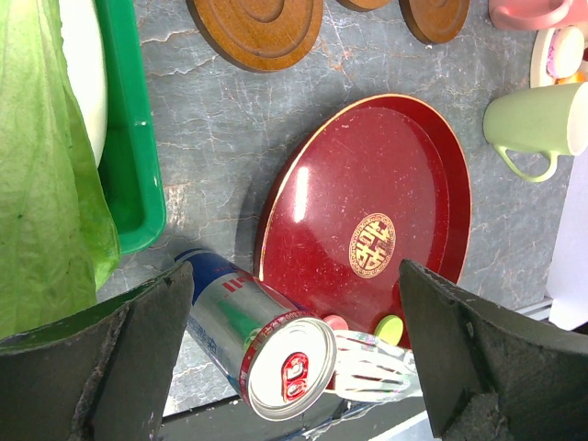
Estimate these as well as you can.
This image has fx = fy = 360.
If you guide a person sharing the camera's view toward the pale green mug by clock directions, with 12 straight ahead, is it closer to 9 o'clock or 3 o'clock?
A: 9 o'clock B: 3 o'clock
B
Would a leftward sideways sweep of the gripper, in the camera's view, be the direction that could clip the pale green mug?
A: yes B: no
B
